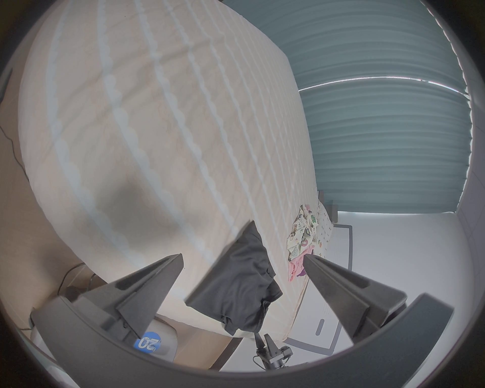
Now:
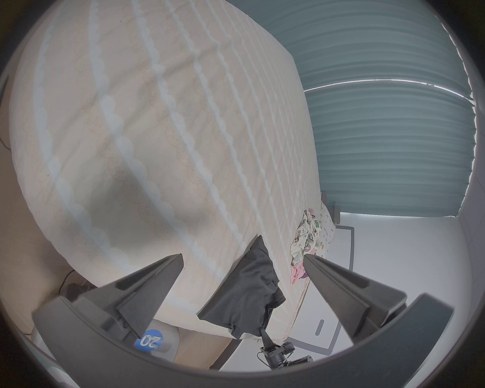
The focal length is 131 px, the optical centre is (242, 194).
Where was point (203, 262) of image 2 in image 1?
[191, 240]
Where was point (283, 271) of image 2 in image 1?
[280, 266]
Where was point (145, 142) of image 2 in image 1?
[139, 114]
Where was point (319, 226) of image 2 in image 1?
[316, 221]
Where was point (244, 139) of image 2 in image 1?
[235, 124]
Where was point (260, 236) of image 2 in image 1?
[253, 222]
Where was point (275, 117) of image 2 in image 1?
[268, 109]
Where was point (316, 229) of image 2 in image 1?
[313, 224]
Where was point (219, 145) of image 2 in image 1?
[210, 125]
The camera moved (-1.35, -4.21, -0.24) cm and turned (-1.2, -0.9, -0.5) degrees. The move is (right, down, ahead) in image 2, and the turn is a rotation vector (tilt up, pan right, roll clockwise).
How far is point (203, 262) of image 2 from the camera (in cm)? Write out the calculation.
Match in image 1: (191, 240)
Lens distortion: too large to triangulate
Estimated depth: about 18.6 cm
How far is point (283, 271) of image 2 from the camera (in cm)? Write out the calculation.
Match in image 1: (280, 266)
Lens distortion: too large to triangulate
Estimated depth: about 50.1 cm
